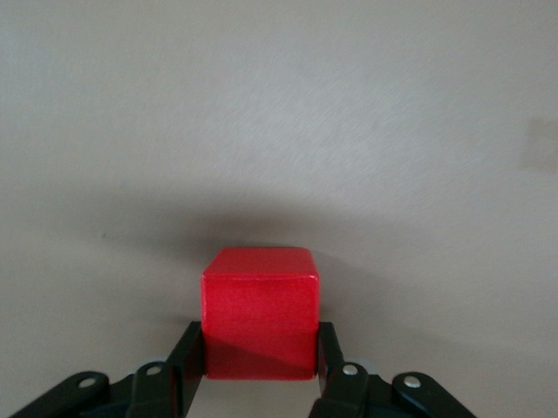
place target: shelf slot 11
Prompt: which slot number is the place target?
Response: slot 11

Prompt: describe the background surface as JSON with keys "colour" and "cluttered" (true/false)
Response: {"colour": "light grey", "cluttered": false}

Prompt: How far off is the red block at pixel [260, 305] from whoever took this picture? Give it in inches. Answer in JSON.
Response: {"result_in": 5.6}

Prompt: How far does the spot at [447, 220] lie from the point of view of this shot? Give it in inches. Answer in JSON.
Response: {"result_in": 7.0}

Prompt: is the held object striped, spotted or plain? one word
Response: plain

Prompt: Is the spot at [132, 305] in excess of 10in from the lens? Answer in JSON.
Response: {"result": false}

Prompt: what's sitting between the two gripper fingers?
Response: a red block

